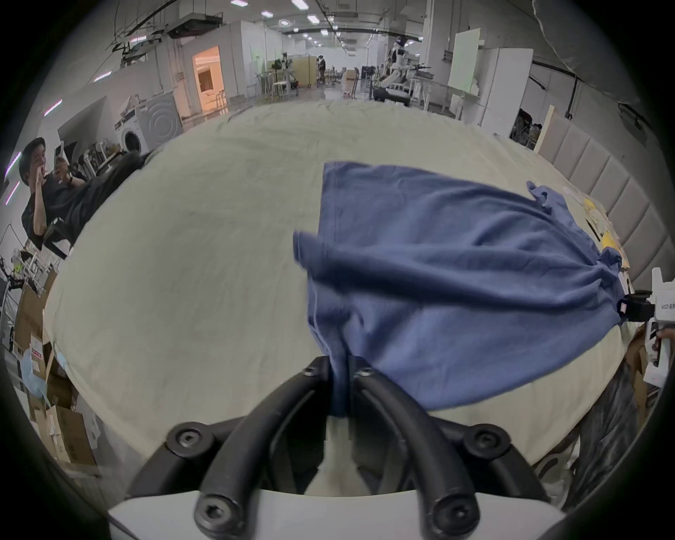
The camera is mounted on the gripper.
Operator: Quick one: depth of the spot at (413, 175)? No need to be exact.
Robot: approx. 23 cm
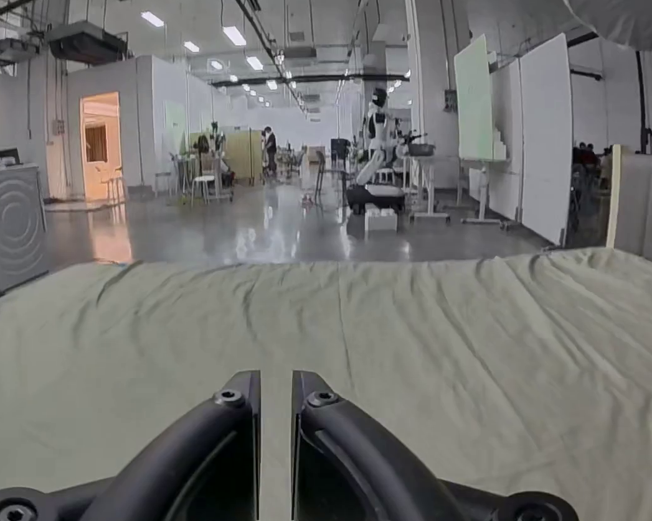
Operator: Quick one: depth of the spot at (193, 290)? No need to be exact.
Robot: approx. 84 cm
